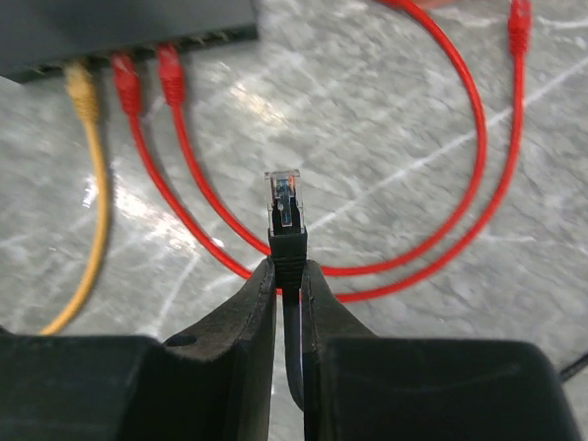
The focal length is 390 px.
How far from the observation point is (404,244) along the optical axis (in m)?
0.261

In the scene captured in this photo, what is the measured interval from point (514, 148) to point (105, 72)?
27.3cm

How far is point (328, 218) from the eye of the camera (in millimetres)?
260

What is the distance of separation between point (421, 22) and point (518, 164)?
11.4 centimetres

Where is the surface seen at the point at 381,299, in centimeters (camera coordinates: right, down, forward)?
(5.9, 5.4, 26.3)

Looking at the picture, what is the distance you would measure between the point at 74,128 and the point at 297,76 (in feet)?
0.493

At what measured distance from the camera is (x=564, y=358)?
0.871ft

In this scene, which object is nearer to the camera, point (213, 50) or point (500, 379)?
point (500, 379)

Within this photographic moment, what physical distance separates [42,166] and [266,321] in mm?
241

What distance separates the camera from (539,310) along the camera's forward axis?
263 mm

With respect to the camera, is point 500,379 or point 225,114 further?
point 225,114

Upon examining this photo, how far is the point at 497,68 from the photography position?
25.3cm

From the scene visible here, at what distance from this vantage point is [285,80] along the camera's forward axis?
0.254 meters

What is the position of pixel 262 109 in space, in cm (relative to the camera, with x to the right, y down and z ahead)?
(-2.0, -7.3, 25.5)

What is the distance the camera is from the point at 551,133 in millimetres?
256

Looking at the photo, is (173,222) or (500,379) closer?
(500,379)

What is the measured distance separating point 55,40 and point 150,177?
93 millimetres

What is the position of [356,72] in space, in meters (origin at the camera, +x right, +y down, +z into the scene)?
(0.041, -0.097, 0.254)

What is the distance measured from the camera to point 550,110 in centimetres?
25.5

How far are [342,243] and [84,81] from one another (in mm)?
192

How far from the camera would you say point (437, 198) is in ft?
0.849
